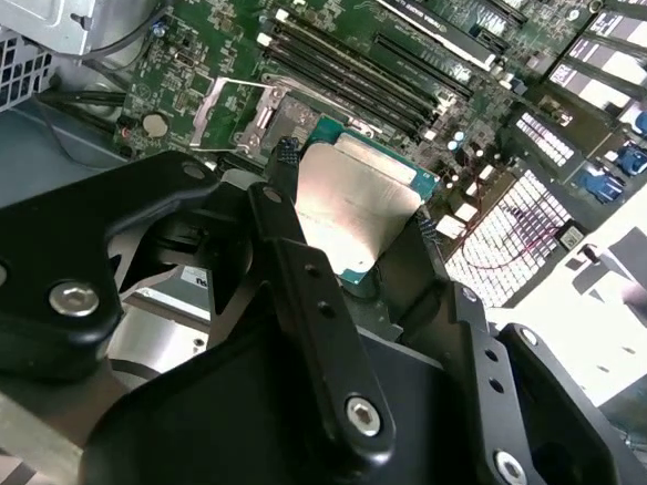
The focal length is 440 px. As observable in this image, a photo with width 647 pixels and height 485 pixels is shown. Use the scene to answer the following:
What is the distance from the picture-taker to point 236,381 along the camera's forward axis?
2.62 inches

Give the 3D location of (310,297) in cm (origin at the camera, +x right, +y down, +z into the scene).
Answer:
(-0.2, 1.0, 7.9)

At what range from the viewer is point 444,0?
1.026 feet

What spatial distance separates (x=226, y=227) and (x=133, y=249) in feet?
0.071

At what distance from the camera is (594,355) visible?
0.551m

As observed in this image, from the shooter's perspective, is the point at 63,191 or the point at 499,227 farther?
the point at 499,227

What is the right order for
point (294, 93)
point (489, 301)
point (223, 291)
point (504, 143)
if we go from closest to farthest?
point (223, 291) < point (489, 301) < point (294, 93) < point (504, 143)

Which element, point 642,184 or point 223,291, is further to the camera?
point 642,184

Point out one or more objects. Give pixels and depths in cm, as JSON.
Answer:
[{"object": "cpu", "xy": [356, 206], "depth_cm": 14.7}]

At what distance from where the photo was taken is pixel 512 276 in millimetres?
309

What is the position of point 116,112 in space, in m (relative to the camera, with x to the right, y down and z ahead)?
(-0.181, -0.114, 0.376)

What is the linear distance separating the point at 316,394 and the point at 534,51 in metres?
0.356

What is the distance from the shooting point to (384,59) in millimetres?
336

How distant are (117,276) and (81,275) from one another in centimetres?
2.2

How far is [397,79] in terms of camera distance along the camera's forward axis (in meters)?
0.340

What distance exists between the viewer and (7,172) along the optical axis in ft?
0.963

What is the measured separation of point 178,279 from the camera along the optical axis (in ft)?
1.012

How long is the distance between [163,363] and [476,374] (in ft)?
1.358
